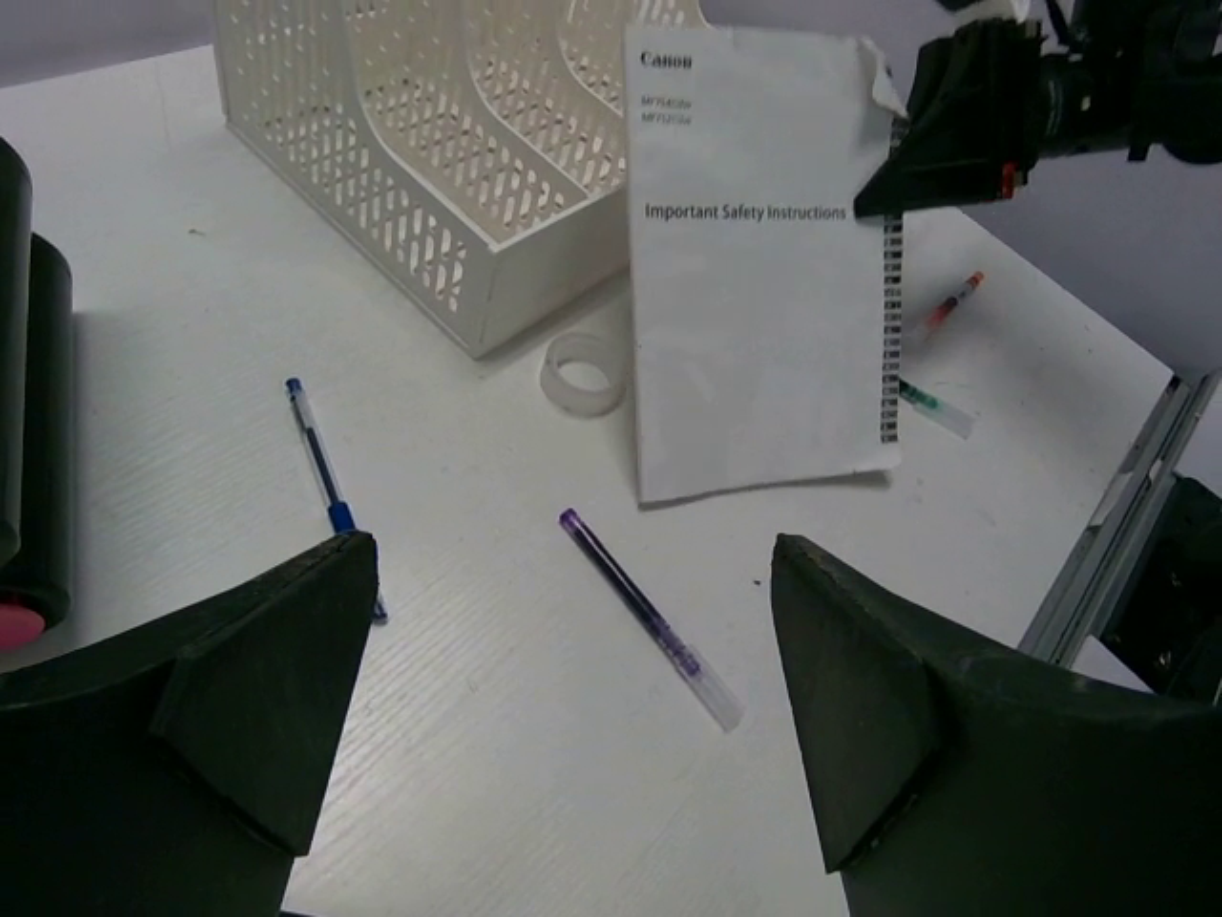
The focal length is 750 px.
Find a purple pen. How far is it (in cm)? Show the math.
Location: (694, 669)
Edge pixels: (569, 511), (736, 722)
Apparent size = √((736 - 569)² + (722 - 511)²) = 269 px
Actual size ≈ 14.2 cm
Depth = focal length · actual size / apparent size = 750 · 14.2 / 269 = 39.6 cm
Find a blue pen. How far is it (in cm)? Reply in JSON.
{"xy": [340, 514], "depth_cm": 38.1}
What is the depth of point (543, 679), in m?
0.371
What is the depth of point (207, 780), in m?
0.087
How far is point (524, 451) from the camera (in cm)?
44.0
